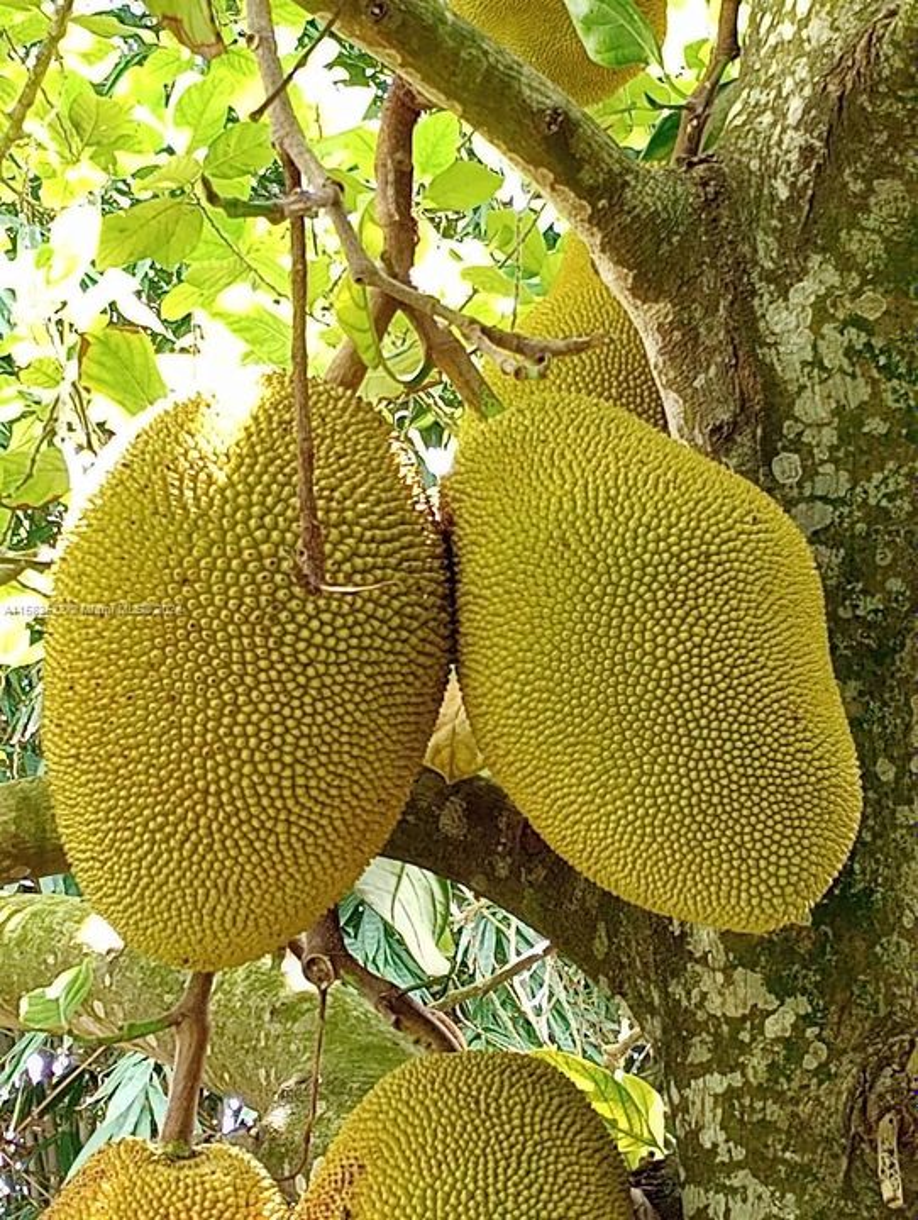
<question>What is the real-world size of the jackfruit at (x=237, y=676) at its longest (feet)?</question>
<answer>1.2ft</answer>
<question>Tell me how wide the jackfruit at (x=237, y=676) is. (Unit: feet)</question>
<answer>0.8ft</answer>
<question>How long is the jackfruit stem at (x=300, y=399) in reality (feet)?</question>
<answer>0.8ft</answer>
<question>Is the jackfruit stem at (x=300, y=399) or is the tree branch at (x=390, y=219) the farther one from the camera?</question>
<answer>the tree branch</answer>
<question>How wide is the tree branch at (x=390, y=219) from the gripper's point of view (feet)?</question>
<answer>0.1ft</answer>
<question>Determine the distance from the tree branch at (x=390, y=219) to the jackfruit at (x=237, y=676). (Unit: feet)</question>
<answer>1.3ft</answer>
